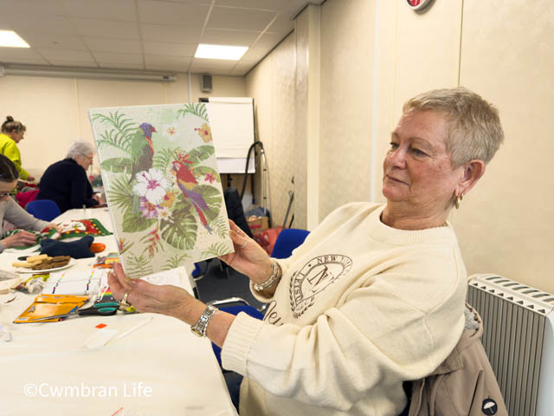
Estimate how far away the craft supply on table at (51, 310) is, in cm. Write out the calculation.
Opposite edges: (14, 322), (89, 298)
Real span across the view: about 29.1 cm
Span in pixels = sqrt((89 - 14)^2 + (322 - 298)^2) = 79 px
Focal length: about 370 px
Depth = focal length * real span / span in pixels = 370 * 29.1 / 79 = 136.3 cm
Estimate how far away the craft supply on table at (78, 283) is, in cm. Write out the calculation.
Opposite edges: (45, 283), (107, 282)
Real span across the view: about 26.3 cm
Span in pixels = sqrt((107 - 45)^2 + (283 - 282)^2) = 62 px
Depth = focal length * real span / span in pixels = 370 * 26.3 / 62 = 157.0 cm
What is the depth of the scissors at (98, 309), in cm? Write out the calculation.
Opposite edges: (78, 309), (118, 309)
Real span across the view: about 14.6 cm
Span in pixels = 118 - 78 = 40 px
Depth = focal length * real span / span in pixels = 370 * 14.6 / 40 = 135.1 cm
